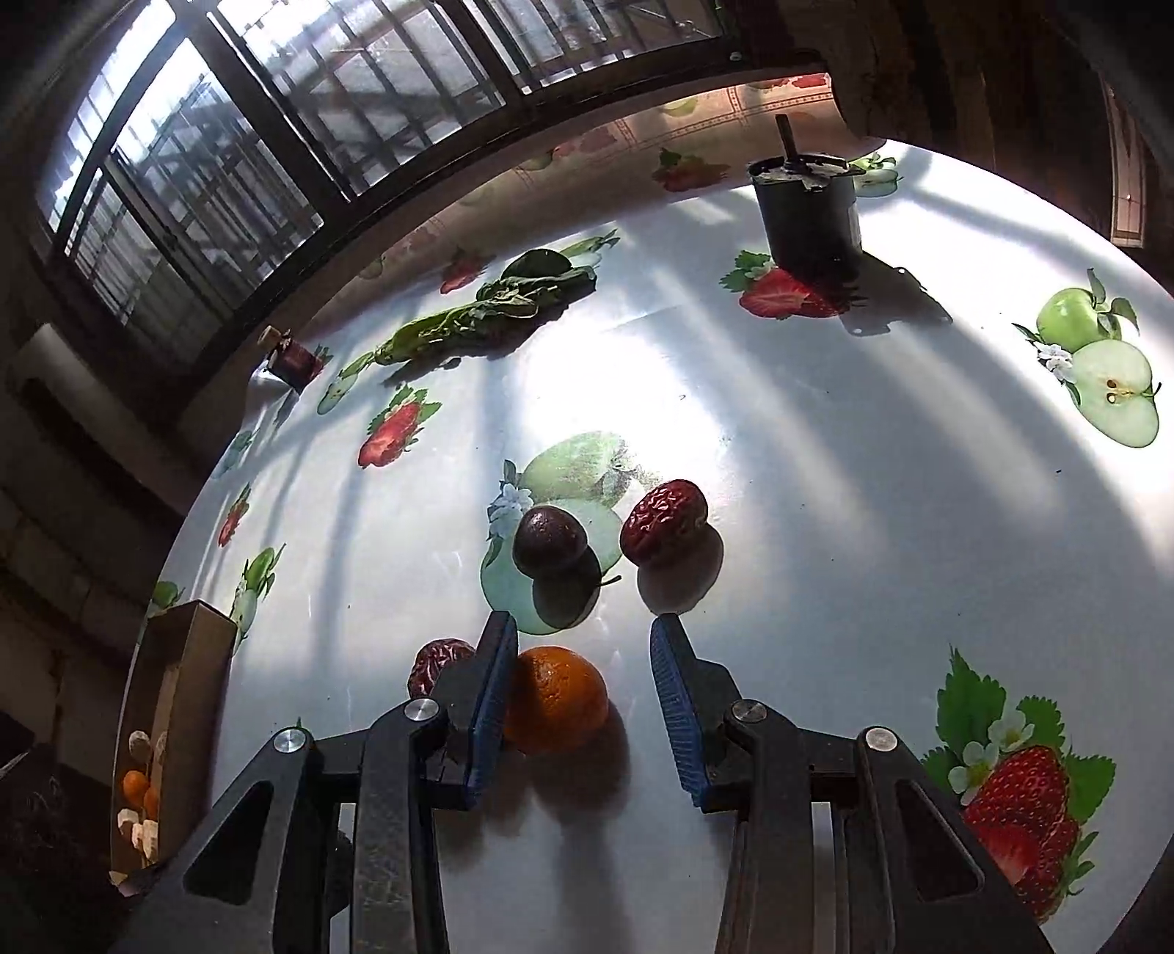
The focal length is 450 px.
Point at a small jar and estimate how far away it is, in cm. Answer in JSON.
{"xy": [294, 360], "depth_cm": 51.0}
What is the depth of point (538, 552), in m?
0.15
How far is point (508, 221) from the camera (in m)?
0.43
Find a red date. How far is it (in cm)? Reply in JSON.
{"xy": [664, 521], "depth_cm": 13.6}
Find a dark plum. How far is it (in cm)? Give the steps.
Location: (550, 539)
Opposite edges: (519, 570), (574, 516)
Size in the image = sqrt((574 - 519)**2 + (570 - 516)**2) = 77 px
Physical size ~ 2.7 cm
Distance from the camera = focal length * physical size / size in the image = 450 * 2.7 / 77 = 15.8 cm
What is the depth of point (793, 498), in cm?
13.8
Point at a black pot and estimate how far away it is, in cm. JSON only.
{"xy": [806, 212], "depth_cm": 17.2}
